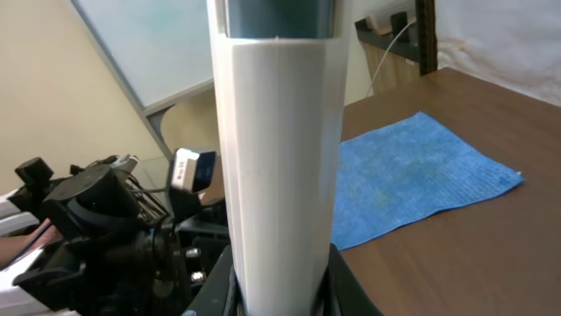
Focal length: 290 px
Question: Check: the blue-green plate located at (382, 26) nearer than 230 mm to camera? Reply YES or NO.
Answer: This image doesn't seem to have a blue-green plate in it.

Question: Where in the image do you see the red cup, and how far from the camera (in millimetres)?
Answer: I don't see the red cup anywhere in the frame.

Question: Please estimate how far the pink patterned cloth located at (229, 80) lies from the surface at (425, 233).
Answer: I can't see the pink patterned cloth here.

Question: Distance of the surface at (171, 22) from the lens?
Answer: It's 1214 mm away.

